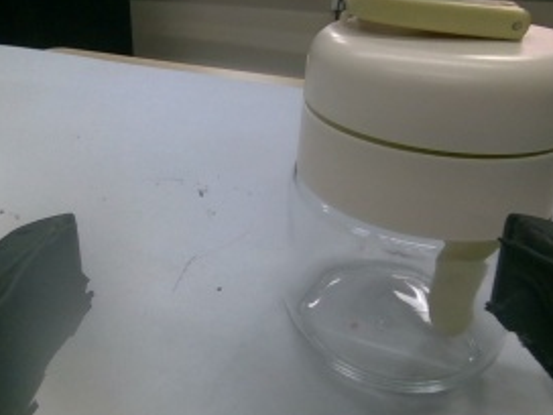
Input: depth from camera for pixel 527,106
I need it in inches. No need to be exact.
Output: About 4in from the camera.
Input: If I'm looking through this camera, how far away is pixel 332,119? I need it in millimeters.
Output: It's roughly 122mm from the lens.
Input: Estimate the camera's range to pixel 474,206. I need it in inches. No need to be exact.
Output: About 5in.
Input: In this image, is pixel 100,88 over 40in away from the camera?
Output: no
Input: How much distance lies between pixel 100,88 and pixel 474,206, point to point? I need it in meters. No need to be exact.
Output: Approximately 0.42m.
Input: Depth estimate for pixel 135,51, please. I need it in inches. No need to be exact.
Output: Roughly 57in.
